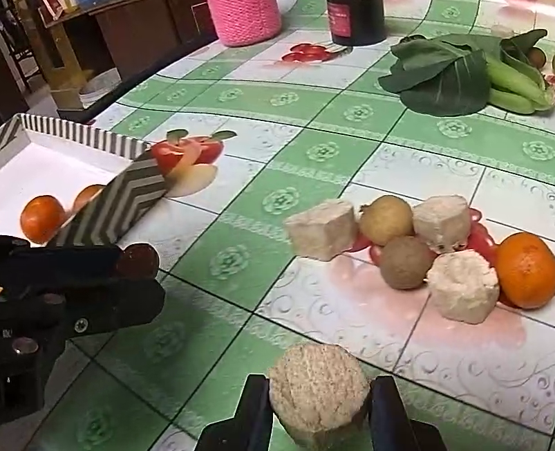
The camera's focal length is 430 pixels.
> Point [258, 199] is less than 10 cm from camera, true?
no
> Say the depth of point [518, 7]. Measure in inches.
around 15.0 in
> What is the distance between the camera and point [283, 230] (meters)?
around 0.222 m
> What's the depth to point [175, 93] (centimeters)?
around 40.3 cm
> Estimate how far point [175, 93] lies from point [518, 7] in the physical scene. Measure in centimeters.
around 38.6 cm
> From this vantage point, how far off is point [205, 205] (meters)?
around 0.254 m
